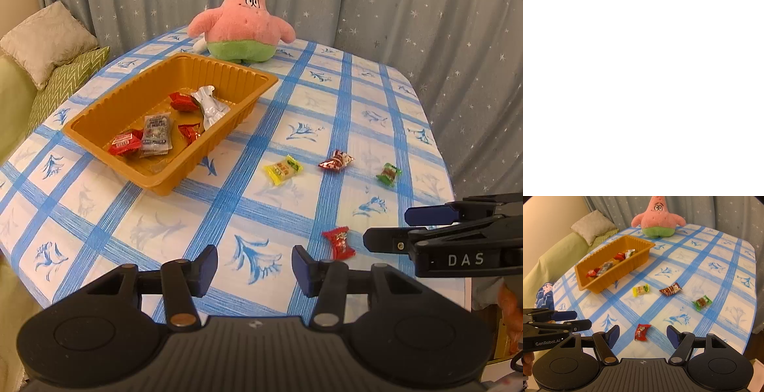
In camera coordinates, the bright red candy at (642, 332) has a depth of 0.218 m.
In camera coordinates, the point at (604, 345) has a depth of 0.072 m.
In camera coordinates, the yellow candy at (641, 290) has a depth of 0.292 m.
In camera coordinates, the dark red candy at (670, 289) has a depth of 0.264 m.
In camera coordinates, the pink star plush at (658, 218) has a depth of 0.376 m.
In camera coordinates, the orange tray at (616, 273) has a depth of 0.328 m.
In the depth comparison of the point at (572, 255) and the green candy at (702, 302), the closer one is the green candy at (702, 302).
